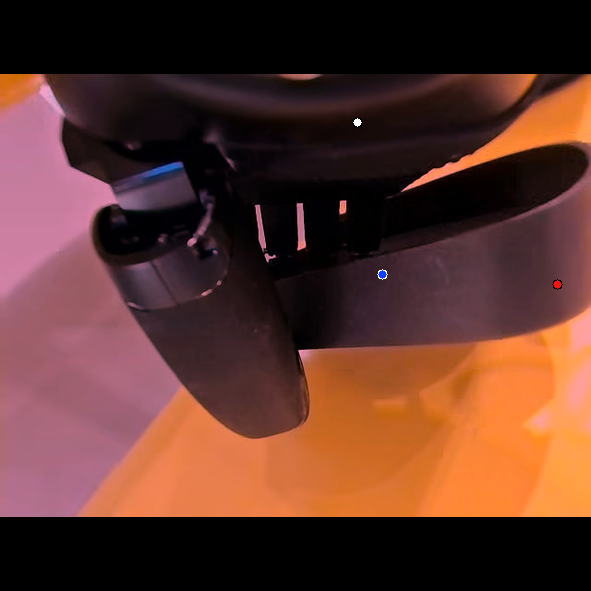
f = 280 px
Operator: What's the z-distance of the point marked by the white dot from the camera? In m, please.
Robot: 0.048
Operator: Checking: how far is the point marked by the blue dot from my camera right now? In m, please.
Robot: 0.078
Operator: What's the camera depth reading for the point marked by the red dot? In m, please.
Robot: 0.069
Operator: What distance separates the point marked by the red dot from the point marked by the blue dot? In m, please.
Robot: 0.042
